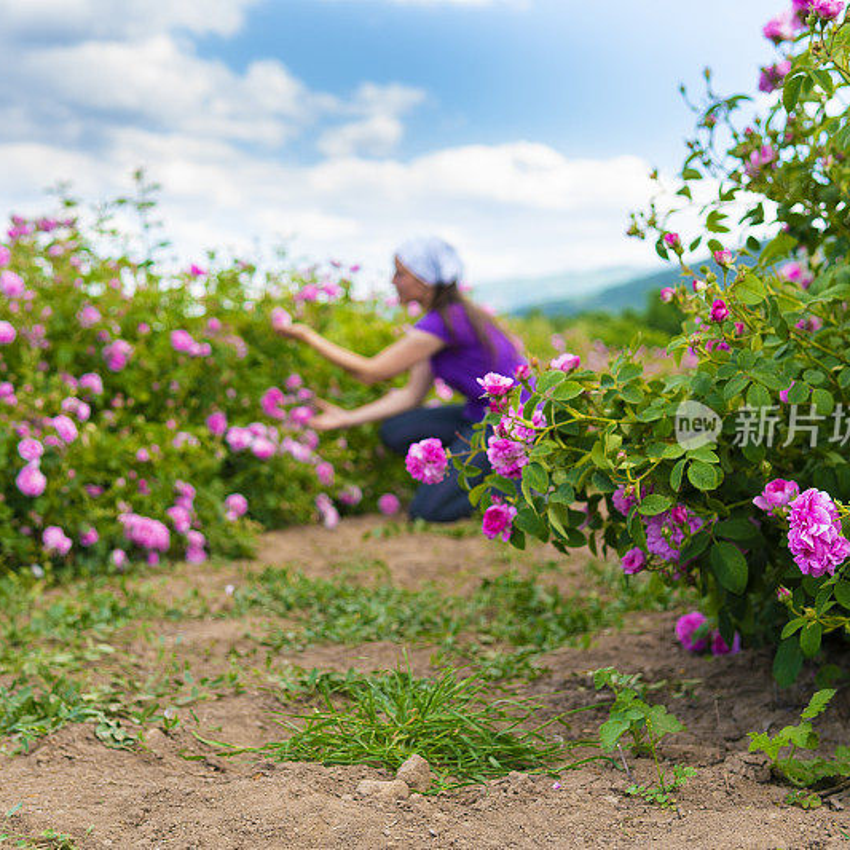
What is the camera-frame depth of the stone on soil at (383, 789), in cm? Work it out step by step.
Edge pixels: (356, 789), (409, 790)
Physical span parallel to the image plane ~ 11.1 cm
Span in the image = sqrt((409 - 356)**2 + (790 - 789)**2) = 53 px
Focal length ~ 990 px
Depth = focal length * physical span / span in the image = 990 * 11.1 / 53 = 207.3 cm
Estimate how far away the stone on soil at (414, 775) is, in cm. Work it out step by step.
Edge pixels: (401, 764), (431, 784)
Physical span parallel to the image plane ~ 7.8 cm
Span in the image = sqrt((431 - 401)**2 + (784 - 764)**2) = 36 px
Depth = focal length * physical span / span in the image = 990 * 7.8 / 36 = 214.5 cm
